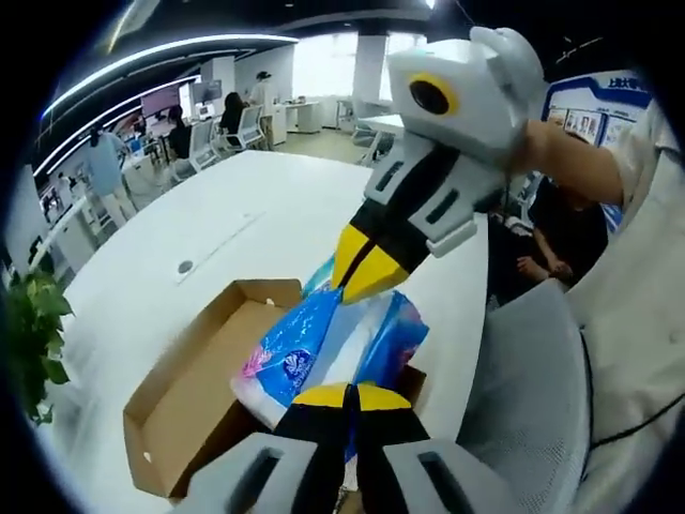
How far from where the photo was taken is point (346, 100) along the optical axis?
3.450 m

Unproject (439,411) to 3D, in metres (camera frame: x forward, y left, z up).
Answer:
(0.260, -0.121, -0.186)

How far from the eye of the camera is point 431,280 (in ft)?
1.394

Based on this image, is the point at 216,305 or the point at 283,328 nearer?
the point at 283,328

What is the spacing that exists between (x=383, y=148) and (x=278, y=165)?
1.713 metres

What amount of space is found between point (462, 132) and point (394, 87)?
1.74 inches

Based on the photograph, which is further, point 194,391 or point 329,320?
point 194,391

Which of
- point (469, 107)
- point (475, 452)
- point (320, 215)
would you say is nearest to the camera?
point (469, 107)

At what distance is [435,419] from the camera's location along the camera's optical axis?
253mm

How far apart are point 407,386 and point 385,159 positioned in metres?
0.219

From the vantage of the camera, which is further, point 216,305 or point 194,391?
point 216,305

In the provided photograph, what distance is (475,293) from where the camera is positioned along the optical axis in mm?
407

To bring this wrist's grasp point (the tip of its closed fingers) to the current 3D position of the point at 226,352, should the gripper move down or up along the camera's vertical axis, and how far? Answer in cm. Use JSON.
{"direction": "down", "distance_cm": 4.5}

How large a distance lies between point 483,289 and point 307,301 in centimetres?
40.4

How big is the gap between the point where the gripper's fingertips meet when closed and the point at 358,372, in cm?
0.9

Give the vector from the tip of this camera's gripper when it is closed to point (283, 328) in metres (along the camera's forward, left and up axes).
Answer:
(0.020, 0.045, 0.017)

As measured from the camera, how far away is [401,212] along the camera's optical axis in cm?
13.2

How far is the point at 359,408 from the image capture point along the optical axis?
0.268 ft

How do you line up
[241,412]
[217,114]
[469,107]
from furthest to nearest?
[217,114] → [241,412] → [469,107]

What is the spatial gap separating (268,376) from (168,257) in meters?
0.518

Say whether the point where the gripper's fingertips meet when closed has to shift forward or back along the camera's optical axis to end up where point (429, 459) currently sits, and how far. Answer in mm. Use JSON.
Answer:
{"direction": "back", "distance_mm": 76}

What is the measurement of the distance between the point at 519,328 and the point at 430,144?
33.0 cm

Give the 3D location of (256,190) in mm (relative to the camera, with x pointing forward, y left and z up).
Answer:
(634, 310, 285)

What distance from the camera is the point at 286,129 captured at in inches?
128.42

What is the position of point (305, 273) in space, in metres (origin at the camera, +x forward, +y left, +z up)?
(0.413, 0.089, 0.010)

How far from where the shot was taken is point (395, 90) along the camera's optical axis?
89 millimetres

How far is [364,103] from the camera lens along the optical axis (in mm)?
3360
